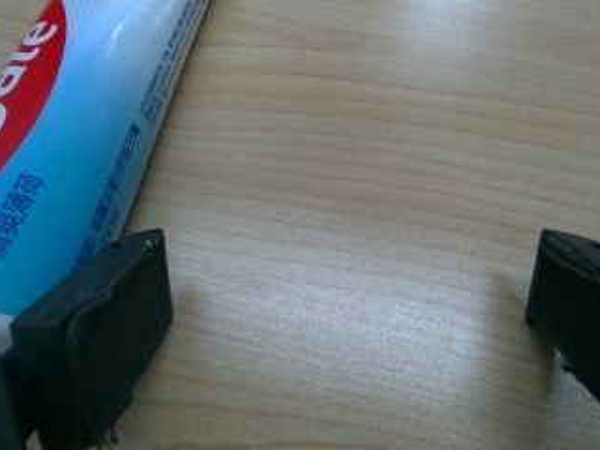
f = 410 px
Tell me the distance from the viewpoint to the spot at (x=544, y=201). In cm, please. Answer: 11.5 cm.
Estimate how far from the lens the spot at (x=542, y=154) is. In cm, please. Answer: 12.3 cm.
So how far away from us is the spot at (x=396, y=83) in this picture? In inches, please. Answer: 5.4 in.
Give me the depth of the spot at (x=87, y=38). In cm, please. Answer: 10.4 cm.
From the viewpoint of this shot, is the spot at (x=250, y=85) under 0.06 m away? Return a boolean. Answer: False
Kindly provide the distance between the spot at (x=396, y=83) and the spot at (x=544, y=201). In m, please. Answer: 0.060 m.
